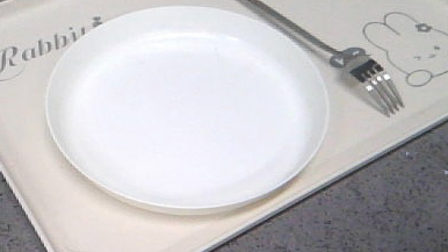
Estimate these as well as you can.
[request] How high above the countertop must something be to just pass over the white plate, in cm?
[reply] 1.8 cm
